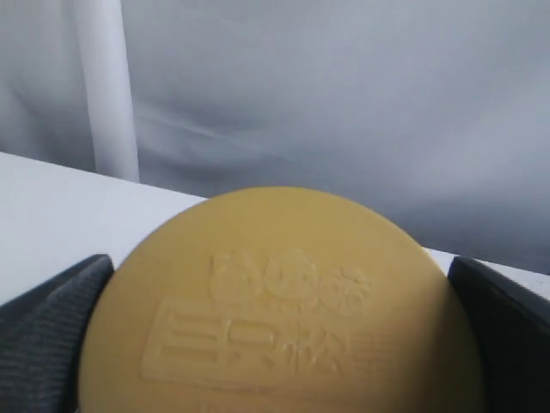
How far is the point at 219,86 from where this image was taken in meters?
0.57

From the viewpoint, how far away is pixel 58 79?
0.57m

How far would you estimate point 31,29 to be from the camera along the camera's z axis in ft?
1.69

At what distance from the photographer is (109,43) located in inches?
20.07

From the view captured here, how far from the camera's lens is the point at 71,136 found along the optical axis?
0.64m

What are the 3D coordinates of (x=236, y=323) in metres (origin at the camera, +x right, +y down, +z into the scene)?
(-0.007, 0.026, 0.081)

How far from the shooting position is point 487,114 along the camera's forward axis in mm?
552

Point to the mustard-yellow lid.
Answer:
[284, 301]

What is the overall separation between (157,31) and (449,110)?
0.38 meters

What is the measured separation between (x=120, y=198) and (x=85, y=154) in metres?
0.10

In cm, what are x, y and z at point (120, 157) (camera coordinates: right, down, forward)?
(-22.8, -4.4, 63.4)

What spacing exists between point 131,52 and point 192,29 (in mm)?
89

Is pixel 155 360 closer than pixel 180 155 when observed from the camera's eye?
Yes

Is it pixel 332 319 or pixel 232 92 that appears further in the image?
pixel 232 92

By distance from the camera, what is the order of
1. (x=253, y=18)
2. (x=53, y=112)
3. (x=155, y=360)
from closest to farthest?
(x=155, y=360), (x=253, y=18), (x=53, y=112)

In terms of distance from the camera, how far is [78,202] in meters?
0.61

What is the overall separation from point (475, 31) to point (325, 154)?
248mm

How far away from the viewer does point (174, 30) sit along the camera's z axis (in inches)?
20.48
